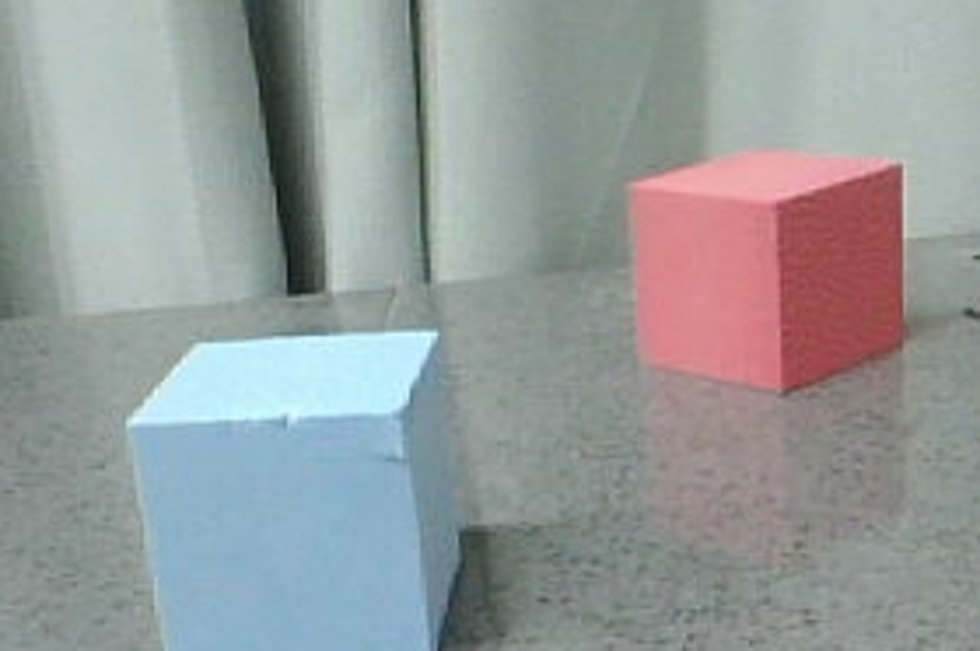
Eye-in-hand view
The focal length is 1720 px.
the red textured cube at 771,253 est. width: 3.3 in
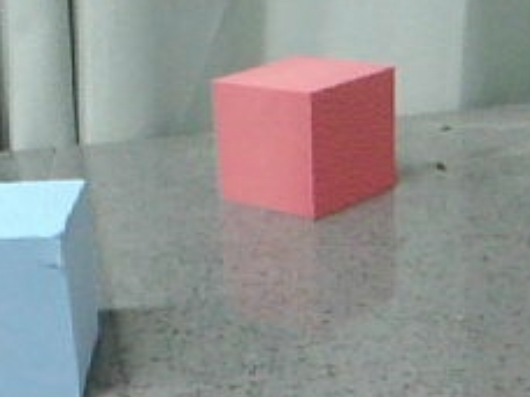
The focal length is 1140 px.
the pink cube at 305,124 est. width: 3.3 in
